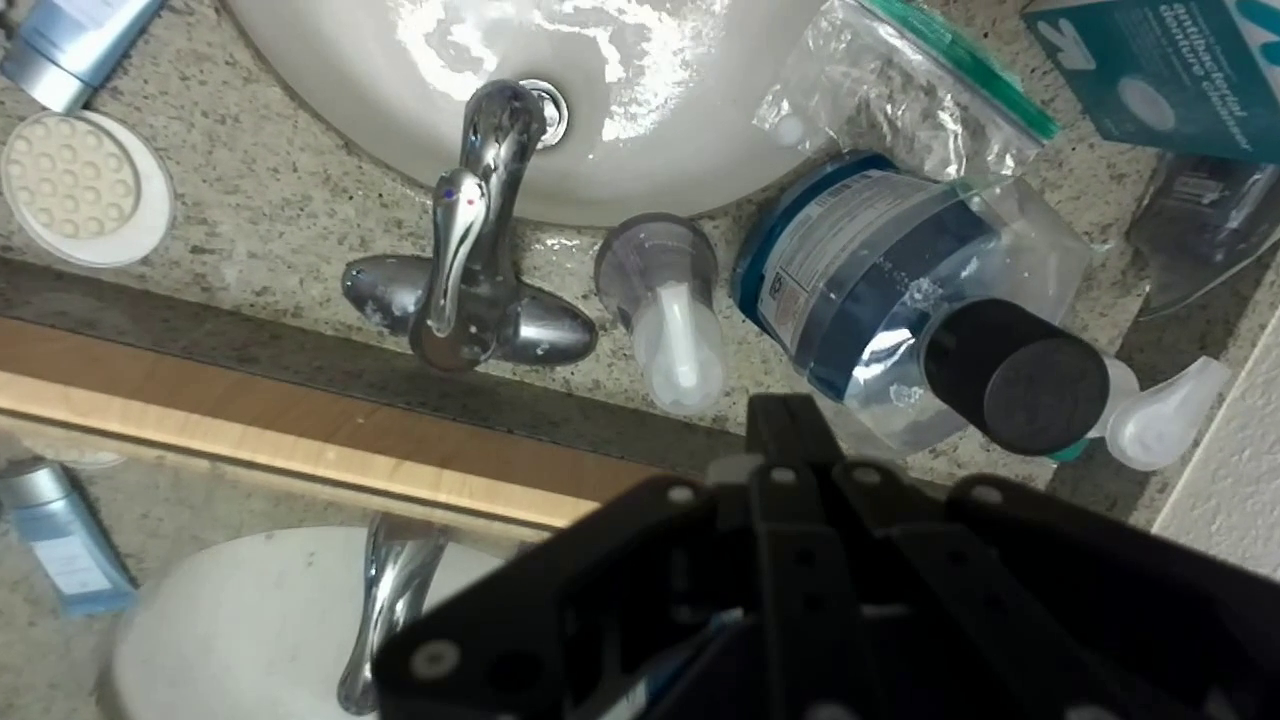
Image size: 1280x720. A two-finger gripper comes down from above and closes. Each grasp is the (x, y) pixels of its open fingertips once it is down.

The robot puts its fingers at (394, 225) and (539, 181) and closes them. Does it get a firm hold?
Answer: Yes

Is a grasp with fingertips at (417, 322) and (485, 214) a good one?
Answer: No

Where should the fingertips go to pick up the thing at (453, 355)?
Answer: [[383, 271], [517, 268]]

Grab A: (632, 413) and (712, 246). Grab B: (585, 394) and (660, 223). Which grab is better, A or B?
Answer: A

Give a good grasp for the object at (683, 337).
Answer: [[610, 337], [743, 329]]

